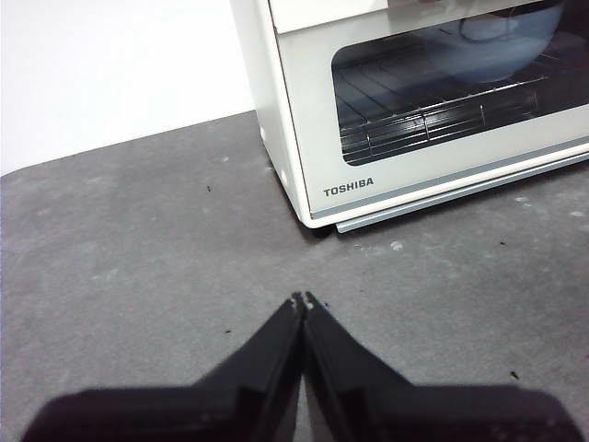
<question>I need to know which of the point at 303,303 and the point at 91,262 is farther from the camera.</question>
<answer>the point at 91,262</answer>
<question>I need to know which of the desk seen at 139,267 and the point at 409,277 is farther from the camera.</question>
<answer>the desk seen at 139,267</answer>
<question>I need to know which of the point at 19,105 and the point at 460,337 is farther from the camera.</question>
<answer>the point at 19,105</answer>
